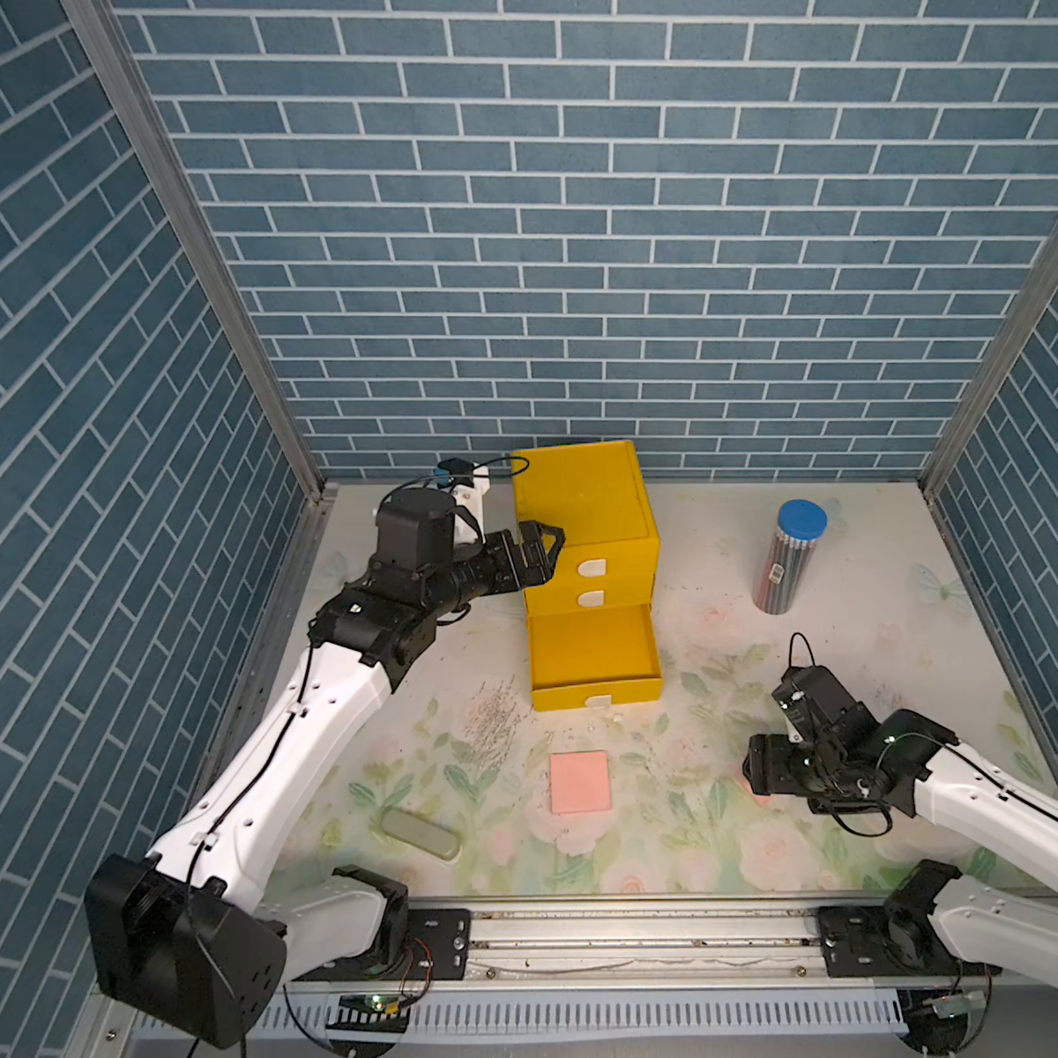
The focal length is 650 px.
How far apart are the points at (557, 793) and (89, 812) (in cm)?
52.9
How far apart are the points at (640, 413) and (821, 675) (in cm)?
63.1
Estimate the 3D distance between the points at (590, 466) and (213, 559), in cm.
57.3
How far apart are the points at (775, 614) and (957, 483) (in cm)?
47.2
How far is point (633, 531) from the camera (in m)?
0.873
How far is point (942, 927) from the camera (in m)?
0.628
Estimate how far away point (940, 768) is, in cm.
55.3
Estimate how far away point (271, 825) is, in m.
0.430
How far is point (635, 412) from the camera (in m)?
1.150
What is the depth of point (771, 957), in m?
0.749
